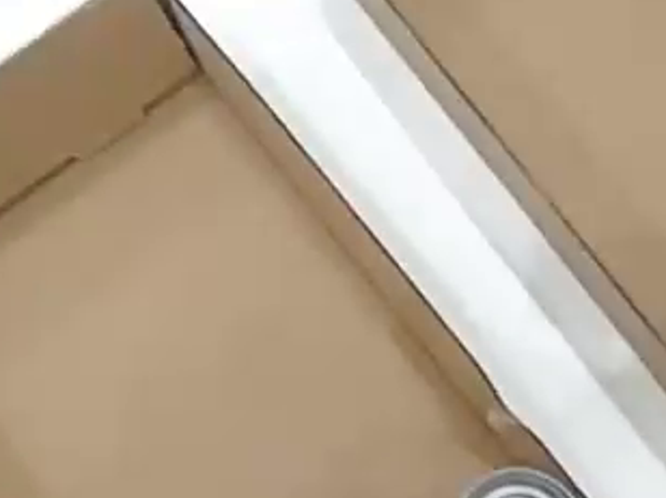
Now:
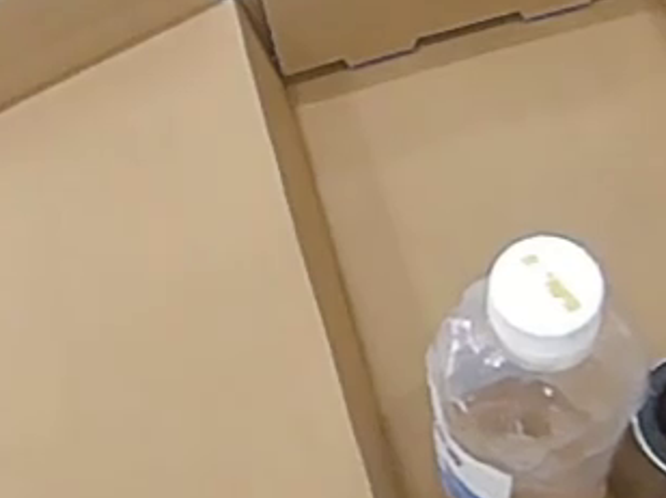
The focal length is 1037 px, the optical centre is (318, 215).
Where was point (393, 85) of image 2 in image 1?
out of view
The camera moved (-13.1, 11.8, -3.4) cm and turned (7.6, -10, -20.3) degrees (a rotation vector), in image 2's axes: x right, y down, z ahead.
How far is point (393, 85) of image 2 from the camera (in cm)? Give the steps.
In image 1: out of view, so can't triangulate
Estimated depth ≈ 53.4 cm
